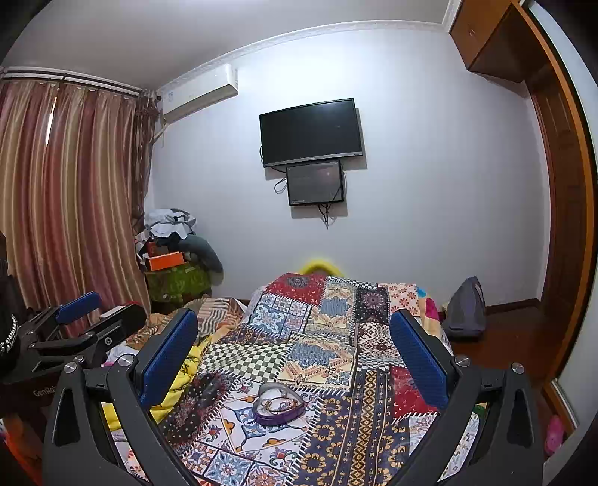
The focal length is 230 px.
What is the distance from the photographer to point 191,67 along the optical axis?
1.66 m

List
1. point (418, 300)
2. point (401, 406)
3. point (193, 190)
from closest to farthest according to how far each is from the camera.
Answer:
point (401, 406) < point (418, 300) < point (193, 190)

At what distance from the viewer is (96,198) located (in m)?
1.41

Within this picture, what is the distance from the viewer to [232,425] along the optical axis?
13.05 inches

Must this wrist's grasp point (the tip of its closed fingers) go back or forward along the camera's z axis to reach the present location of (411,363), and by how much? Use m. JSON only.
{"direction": "back", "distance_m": 0.035}

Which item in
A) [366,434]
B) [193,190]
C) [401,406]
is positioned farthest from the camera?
[193,190]

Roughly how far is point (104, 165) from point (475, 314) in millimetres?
3155

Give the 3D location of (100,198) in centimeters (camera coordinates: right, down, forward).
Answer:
(-163.4, -41.7, 143.7)

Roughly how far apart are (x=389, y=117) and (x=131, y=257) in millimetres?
2365

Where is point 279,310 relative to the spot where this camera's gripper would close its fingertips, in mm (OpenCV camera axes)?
(-49, 211, 763)

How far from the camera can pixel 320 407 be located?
0.39m

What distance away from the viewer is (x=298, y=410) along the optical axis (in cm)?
36.9

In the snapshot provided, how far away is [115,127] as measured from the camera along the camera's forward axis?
151.3 centimetres

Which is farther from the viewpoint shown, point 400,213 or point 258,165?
point 258,165

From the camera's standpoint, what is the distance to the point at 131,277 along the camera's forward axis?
1646 mm

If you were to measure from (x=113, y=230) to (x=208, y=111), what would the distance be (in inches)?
54.05

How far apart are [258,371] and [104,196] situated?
198.0 centimetres

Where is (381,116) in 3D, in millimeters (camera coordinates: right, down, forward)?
(646, -939, 1380)

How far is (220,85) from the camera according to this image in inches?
60.88

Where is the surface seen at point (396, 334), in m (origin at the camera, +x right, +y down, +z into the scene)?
(0.059, 0.049, 0.115)

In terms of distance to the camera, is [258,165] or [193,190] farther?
[193,190]

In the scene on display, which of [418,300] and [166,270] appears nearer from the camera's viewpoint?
[418,300]

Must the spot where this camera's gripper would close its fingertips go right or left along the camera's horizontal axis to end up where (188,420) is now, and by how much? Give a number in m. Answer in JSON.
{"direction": "left", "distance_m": 0.225}

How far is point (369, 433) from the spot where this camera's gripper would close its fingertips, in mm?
370

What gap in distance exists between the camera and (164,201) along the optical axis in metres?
2.10

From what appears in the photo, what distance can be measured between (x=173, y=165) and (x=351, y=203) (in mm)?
1728

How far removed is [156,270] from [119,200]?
0.77 m
